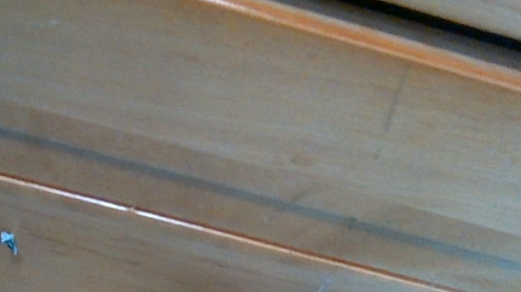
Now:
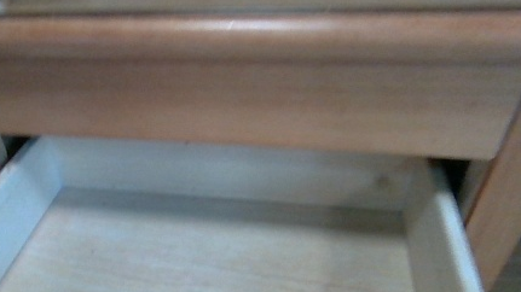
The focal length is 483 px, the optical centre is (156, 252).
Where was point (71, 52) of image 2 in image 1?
out of view
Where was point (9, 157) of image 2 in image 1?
out of view
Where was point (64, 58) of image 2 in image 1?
out of view
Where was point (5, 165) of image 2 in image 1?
out of view
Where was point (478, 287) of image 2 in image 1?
out of view
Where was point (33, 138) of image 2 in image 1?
out of view
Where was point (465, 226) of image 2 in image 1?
out of view
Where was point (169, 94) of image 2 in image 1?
out of view
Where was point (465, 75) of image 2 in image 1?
out of view
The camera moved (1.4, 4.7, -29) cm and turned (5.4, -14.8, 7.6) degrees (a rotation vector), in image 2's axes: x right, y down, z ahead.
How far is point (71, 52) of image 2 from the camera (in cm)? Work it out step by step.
Match in image 1: out of view, so can't triangulate
Depth ≈ 30.4 cm
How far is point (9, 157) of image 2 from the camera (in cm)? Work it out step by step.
Match in image 1: out of view, so can't triangulate
Depth ≈ 43.3 cm
